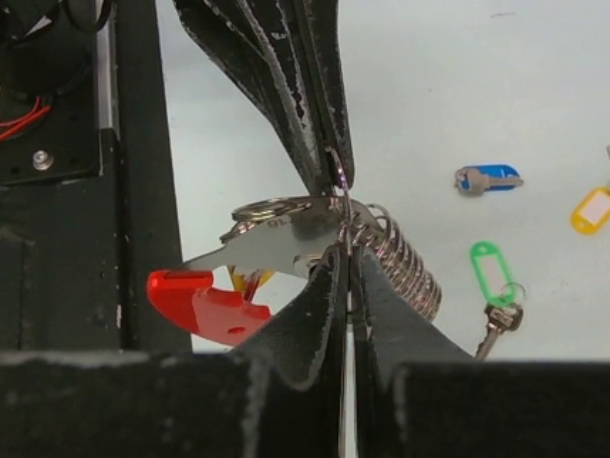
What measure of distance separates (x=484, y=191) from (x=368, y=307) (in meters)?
0.34

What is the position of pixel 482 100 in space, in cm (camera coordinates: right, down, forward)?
(15.0, -10.9, 45.2)

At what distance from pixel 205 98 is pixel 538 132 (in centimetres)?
27.3

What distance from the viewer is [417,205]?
0.41 metres

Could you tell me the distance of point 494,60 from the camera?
472mm

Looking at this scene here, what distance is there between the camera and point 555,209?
406mm

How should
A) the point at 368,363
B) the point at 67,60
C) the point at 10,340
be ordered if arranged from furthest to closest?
the point at 67,60 > the point at 10,340 > the point at 368,363

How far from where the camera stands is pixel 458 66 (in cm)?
46.8

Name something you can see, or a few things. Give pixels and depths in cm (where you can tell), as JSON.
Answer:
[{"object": "blue key", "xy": [488, 179], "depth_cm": 41.2}, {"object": "keyring", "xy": [394, 259]}]

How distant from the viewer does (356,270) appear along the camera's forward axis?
0.400ft

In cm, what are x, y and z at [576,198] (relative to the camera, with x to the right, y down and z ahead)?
(20.9, -2.3, 41.0)

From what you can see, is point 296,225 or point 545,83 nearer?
point 296,225

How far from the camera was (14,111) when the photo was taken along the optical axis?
0.43 m

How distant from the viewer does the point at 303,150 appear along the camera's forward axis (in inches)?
5.93

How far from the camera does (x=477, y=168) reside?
16.40 inches

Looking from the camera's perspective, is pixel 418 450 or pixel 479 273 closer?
pixel 418 450

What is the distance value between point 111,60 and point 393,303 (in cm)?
43.5

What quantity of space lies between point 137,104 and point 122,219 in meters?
0.10
